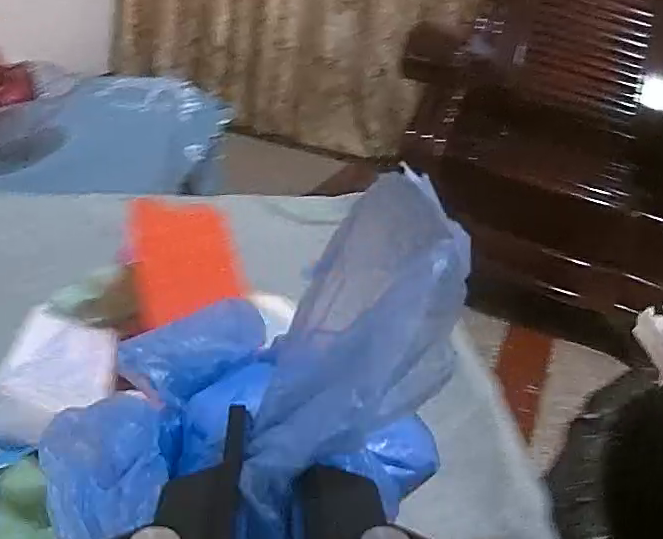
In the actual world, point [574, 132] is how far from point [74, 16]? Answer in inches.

They're about 75.8 in apart.

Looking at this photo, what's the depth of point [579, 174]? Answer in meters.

Estimated at 1.420 m.

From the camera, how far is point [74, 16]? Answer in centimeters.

Approximately 219.1 cm.

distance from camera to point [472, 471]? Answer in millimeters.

Estimated at 337 mm.

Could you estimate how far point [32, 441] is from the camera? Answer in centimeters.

Depth: 26.5 cm.

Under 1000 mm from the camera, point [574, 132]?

No.

